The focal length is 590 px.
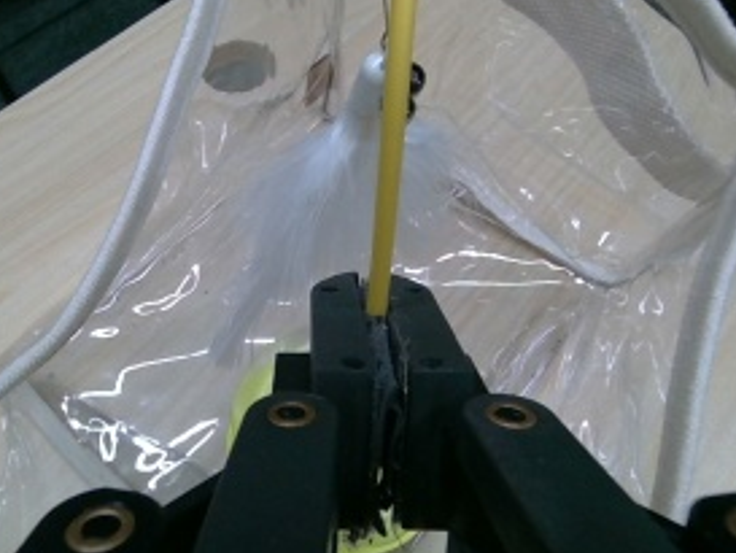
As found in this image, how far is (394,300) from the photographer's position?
110 mm

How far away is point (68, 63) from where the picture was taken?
1.244m

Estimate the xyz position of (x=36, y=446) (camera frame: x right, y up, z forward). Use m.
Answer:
(-0.158, -0.081, 0.263)

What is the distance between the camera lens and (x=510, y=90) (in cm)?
39.4

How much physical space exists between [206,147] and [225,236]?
0.211ft

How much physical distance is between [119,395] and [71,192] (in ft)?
0.440

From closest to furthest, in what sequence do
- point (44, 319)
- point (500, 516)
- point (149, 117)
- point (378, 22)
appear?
point (500, 516) < point (44, 319) < point (149, 117) < point (378, 22)

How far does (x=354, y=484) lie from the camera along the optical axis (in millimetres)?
84

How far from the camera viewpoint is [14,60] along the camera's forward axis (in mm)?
1233

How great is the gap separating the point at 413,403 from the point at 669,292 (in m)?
0.293

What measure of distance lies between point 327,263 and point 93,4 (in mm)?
1349

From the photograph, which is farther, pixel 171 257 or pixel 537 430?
pixel 171 257

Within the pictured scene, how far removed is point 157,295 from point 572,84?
0.974 ft

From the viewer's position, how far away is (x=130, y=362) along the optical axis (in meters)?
0.284

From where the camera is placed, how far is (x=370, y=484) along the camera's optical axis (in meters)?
0.086

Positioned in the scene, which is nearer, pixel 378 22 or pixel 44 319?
pixel 44 319

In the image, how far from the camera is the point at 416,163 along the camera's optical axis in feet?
1.150

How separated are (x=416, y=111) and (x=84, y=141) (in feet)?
0.686

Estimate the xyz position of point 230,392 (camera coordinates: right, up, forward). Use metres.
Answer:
(-0.068, -0.057, 0.282)

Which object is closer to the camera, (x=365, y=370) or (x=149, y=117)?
(x=365, y=370)

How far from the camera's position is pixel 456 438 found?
0.076 m

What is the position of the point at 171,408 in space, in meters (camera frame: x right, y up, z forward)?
(-0.096, -0.064, 0.275)

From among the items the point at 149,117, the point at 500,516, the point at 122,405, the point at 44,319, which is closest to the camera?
the point at 500,516
